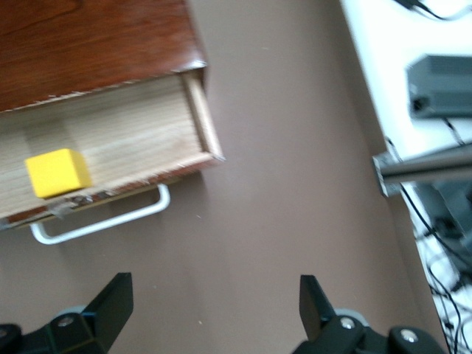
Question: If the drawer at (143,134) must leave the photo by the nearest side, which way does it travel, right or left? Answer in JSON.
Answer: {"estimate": "left"}

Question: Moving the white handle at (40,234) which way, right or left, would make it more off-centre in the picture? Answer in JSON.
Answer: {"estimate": "left"}

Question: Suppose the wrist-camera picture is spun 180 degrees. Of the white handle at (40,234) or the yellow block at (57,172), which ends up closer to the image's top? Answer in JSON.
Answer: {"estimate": "the white handle"}

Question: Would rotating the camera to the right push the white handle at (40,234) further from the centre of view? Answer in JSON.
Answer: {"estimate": "yes"}

